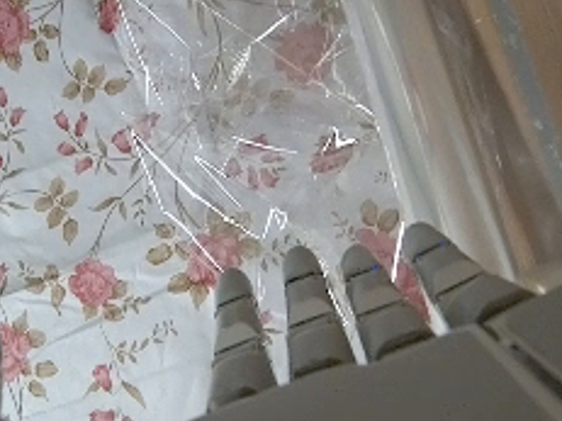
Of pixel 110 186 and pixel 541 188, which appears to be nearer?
pixel 541 188

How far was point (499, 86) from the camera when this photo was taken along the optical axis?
0.939ft

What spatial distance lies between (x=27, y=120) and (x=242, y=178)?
24.9 centimetres

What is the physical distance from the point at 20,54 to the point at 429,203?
49.6 cm

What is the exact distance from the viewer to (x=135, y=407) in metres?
0.53

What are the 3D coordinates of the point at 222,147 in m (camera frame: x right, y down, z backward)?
(-0.063, -0.058, -0.552)

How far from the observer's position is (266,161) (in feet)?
1.78

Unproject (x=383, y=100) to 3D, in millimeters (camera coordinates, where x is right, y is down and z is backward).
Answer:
(52, -53, -296)

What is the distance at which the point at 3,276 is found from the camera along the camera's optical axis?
0.56 metres

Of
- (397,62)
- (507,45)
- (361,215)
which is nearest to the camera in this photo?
(507,45)

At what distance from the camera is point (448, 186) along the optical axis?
10.59 inches

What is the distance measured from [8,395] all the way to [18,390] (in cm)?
1.2

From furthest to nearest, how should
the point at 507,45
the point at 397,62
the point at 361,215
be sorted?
the point at 361,215, the point at 397,62, the point at 507,45

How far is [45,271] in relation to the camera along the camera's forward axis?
548mm

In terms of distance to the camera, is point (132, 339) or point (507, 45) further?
point (132, 339)

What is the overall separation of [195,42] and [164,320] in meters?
0.27

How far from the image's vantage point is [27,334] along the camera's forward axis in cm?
53.9

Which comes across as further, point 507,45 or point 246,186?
point 246,186

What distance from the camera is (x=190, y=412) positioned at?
0.52 m

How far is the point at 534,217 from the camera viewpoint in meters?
0.28

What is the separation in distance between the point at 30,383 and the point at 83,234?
0.15m

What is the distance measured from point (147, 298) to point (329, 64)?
0.926 ft

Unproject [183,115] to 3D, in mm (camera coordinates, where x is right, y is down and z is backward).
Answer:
(-105, -91, -564)
